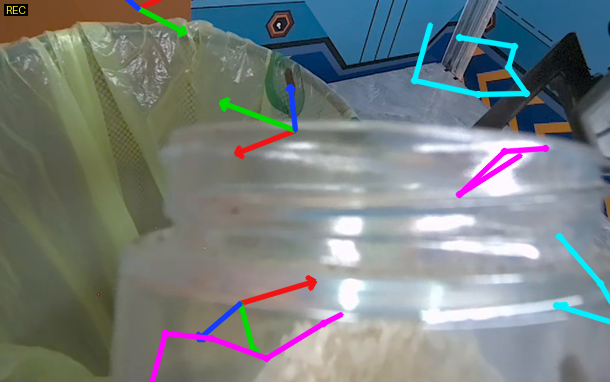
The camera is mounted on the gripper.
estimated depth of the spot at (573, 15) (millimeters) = 724
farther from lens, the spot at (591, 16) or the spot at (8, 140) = spot at (591, 16)
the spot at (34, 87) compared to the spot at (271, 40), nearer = spot at (34, 87)
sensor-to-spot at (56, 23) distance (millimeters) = 522
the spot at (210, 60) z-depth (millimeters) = 321
